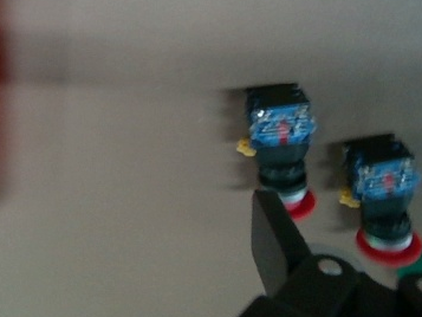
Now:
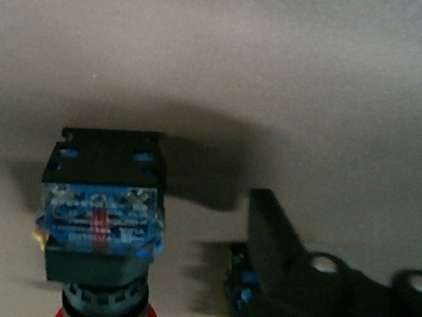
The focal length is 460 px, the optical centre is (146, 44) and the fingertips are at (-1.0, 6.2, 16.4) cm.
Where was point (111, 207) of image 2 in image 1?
[288, 119]
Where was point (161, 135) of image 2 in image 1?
[298, 82]
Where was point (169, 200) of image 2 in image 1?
[315, 109]
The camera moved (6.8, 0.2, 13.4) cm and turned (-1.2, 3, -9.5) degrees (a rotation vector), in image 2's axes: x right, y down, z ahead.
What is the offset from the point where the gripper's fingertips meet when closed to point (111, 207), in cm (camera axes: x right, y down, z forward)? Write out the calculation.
In image 1: (288, 119)
Lens distortion: small
Without the rotation = (288, 119) rotated by (1.2, -3, 9.5) degrees = (248, 128)
Parallax in x = 248 - 111 = 137 px
Pixels from centre = 248 - 146 = 102 px
Depth = (focal length × move right - pixels from centre × move ahead) / parallax = (460 × 6.8 - 102 × 13.4) / 137 = (3128 - 1366.8) / 137 = 1761.2 / 137 = 12.9 cm
Right of the camera = (x - centre x) × depth / focal length = (111 - 146) × 12.9 / 460 = -1.0 cm
Down from the camera = (y - centre y) × depth / focal length = (207 - 44) × 12.9 / 460 = 4.6 cm
Offset = (right, down, depth) - fingertips = (-1.0, 4.6, 12.9) - (-1.0, 6.2, 16.4) = (0.0, -1.6, -3.5) cm
Between the fingers? no
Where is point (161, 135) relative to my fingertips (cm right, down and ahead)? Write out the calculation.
In image 1: (298, 82)
Lens distortion: small
Without the rotation = (298, 82) rotated by (1.2, -3, 9.5) degrees = (264, 94)
Parallax in x = 264 - 161 = 103 px
Pixels from centre = 264 - 146 = 118 px
Depth = (focal length × move right - pixels from centre × move ahead) / parallax = (460 × 6.8 - 118 × 13.4) / 103 = (3128 - 1581.2) / 103 = 1546.8 / 103 = 15.0 cm
Right of the camera = (x - centre x) × depth / focal length = (161 - 146) × 15.0 / 460 = 0.5 cm
Down from the camera = (y - centre y) × depth / focal length = (135 - 44) × 15.0 / 460 = 3.0 cm
Offset = (right, down, depth) - fingertips = (0.5, 3.0, 15.0) - (-1.0, 6.2, 16.4) = (1.5, -3.2, -1.4) cm
Between the fingers? no
